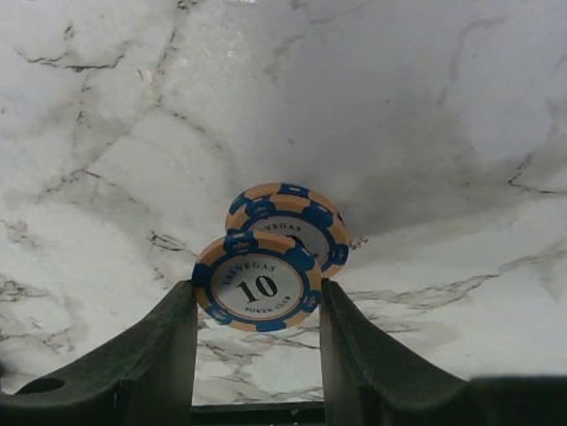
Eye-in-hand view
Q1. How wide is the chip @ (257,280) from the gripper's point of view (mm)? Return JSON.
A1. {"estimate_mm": 37}

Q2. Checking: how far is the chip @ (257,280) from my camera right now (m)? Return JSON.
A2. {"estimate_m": 0.140}

